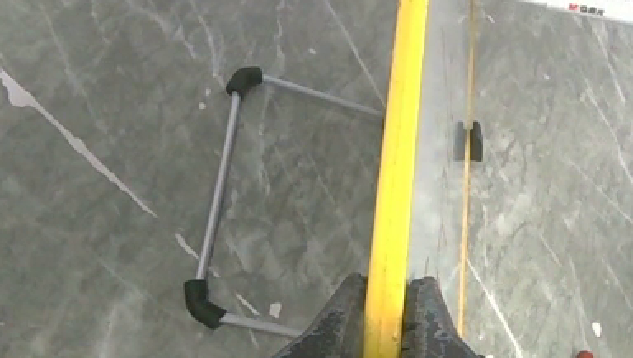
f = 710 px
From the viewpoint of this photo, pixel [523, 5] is 61 cm away.
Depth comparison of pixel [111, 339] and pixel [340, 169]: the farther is pixel [340, 169].
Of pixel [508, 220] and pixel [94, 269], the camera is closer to pixel [94, 269].
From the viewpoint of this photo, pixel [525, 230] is 49 cm away.
